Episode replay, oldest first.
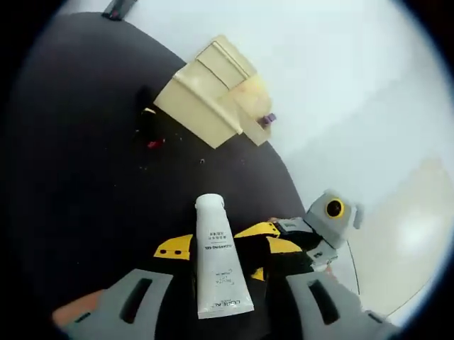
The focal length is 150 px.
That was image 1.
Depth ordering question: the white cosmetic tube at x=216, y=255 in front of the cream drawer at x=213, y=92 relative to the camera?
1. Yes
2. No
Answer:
1
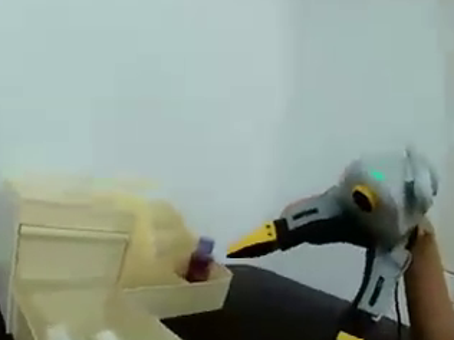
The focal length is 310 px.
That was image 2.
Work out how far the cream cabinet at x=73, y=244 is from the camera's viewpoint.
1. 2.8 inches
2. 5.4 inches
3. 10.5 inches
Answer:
3
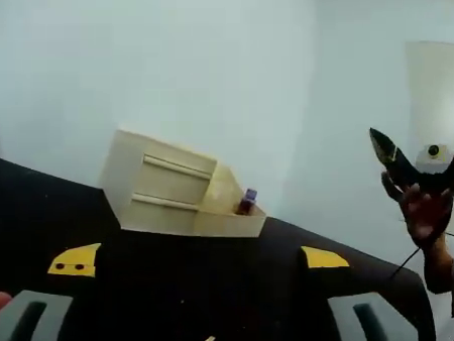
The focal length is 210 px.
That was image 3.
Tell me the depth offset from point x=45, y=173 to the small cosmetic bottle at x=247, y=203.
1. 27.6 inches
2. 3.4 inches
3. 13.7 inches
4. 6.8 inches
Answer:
4
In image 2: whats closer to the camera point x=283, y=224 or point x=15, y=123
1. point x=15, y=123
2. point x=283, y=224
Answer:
2
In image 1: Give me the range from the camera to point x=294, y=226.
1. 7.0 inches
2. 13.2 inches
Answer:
1
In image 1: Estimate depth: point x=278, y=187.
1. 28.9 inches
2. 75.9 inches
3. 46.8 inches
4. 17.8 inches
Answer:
4
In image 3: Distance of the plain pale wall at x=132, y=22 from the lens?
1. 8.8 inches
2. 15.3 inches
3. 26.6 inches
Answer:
2
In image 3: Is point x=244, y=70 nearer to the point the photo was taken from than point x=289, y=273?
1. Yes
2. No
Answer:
2
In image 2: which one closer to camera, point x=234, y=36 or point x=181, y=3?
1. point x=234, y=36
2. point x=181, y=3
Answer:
2
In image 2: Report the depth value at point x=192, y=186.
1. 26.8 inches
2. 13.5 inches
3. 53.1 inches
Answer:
1
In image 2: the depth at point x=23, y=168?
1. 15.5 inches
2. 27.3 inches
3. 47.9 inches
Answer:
1
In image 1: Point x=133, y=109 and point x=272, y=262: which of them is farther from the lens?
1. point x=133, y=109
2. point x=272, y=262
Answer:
1
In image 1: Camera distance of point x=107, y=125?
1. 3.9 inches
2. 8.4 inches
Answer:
1
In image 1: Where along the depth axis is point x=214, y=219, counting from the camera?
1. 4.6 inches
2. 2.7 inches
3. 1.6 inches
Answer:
1
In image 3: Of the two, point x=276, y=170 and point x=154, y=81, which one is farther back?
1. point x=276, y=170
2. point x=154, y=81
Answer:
1
